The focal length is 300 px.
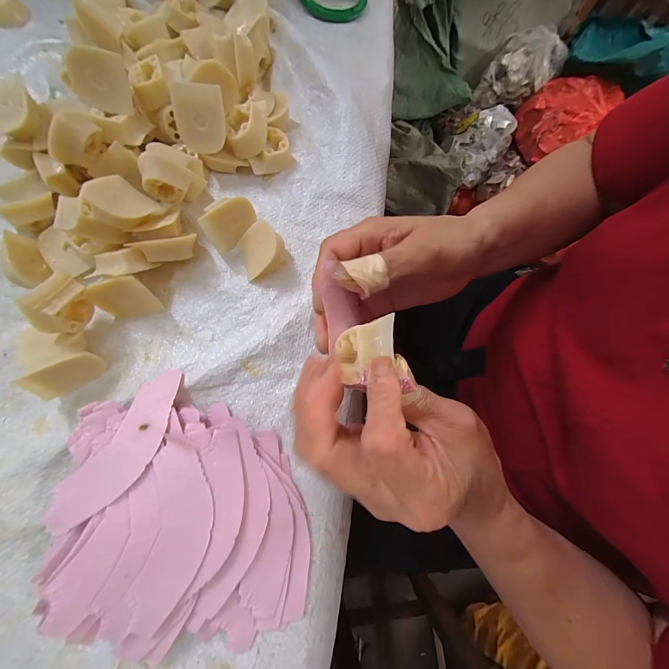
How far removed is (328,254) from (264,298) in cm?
9.6

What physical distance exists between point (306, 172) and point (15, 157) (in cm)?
24.5

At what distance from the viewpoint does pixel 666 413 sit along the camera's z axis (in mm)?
154

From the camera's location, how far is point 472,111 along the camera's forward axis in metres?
0.956

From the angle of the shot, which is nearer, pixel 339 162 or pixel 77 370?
pixel 77 370

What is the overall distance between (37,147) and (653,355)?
0.459 meters

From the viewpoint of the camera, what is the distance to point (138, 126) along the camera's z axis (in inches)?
9.95

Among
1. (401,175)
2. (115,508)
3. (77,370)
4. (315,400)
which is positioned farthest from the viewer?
(401,175)

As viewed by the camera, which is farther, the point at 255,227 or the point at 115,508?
the point at 255,227

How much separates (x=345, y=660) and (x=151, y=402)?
963mm

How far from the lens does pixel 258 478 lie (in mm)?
202

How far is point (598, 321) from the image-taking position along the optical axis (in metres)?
0.192

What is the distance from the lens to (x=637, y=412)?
164mm

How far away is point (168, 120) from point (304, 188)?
0.128m

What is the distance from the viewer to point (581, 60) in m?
0.856

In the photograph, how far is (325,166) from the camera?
288 mm

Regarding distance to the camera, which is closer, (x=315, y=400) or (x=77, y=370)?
(x=315, y=400)

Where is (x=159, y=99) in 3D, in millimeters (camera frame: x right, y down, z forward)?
(-150, -201, 252)

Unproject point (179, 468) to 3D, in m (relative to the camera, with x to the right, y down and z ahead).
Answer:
(-0.101, 0.087, 0.192)

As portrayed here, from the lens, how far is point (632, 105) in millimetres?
218

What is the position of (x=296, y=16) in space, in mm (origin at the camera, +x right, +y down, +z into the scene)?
(-43, -358, 332)

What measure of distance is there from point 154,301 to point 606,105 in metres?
1.276

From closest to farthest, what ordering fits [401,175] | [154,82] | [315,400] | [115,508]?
1. [315,400]
2. [115,508]
3. [154,82]
4. [401,175]
